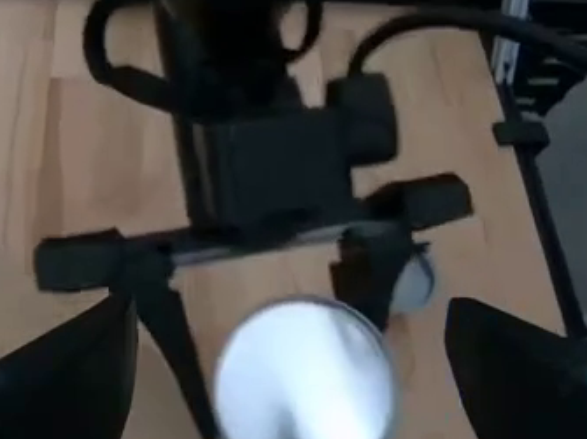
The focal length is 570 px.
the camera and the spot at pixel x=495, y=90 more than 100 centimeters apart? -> no
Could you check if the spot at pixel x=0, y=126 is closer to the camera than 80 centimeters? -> yes
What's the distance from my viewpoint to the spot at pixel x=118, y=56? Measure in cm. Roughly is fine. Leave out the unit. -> 57
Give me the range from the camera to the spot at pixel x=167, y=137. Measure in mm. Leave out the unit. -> 538
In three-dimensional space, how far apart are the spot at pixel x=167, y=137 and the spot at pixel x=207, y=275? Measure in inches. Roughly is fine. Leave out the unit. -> 6
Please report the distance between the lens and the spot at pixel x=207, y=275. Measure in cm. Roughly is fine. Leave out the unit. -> 49
